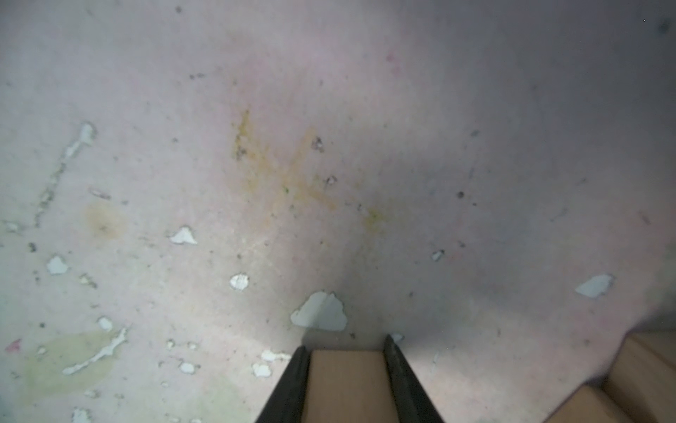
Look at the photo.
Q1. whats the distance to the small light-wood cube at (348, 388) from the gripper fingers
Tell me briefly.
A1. The small light-wood cube at (348, 388) lies roughly 0.7 inches from the fingertips.

